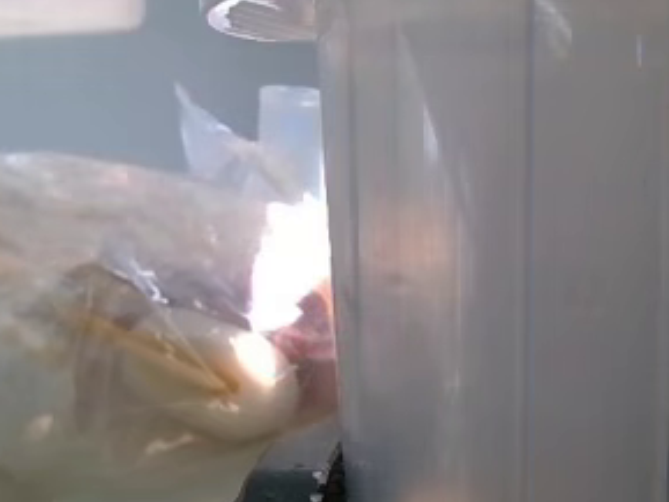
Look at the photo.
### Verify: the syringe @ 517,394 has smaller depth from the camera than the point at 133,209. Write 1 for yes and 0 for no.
1

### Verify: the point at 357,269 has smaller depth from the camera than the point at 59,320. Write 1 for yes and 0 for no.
1

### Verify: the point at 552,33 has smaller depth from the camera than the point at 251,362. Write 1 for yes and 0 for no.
1

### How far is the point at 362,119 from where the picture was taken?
about 7.8 cm

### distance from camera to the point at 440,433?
about 7.4 cm

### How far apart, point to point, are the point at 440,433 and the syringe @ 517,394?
about 0.7 cm

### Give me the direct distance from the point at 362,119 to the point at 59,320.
about 37.7 cm

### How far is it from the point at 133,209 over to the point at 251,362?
about 12.8 cm

